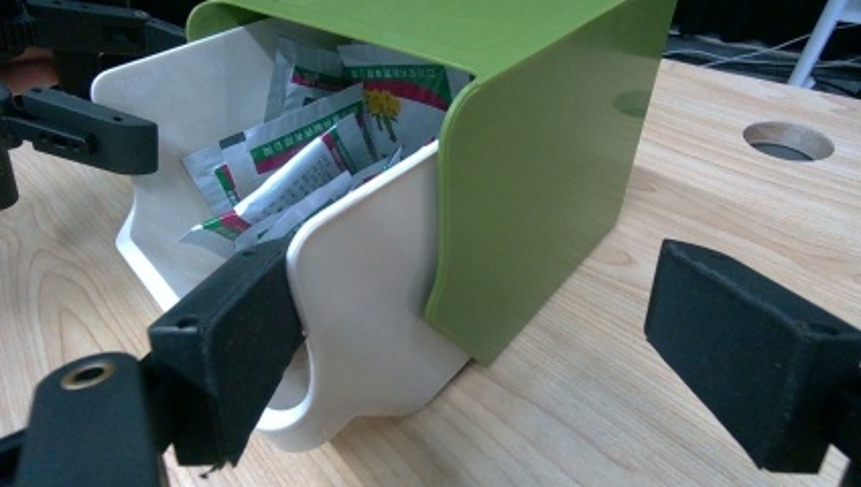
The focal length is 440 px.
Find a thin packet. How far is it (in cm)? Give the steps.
Location: (309, 76)
Edge pixels: (273, 77), (341, 89)
Size in the image = √((341 − 273)² + (89 − 77)²) = 69 px
True size ≈ 3.0 cm
Distance = focal length × true size / size in the image = 440 × 3.0 / 69 = 19.1 cm
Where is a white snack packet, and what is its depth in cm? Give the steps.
Location: (232, 167)
Edge pixels: (200, 188), (362, 91)
Size in the image = √((362 − 200)² + (188 − 91)²) = 189 px
True size ≈ 8.0 cm
Distance = focal length × true size / size in the image = 440 × 8.0 / 189 = 18.6 cm
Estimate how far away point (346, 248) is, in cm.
8.7
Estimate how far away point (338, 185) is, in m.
0.185
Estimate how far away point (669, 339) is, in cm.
9.0
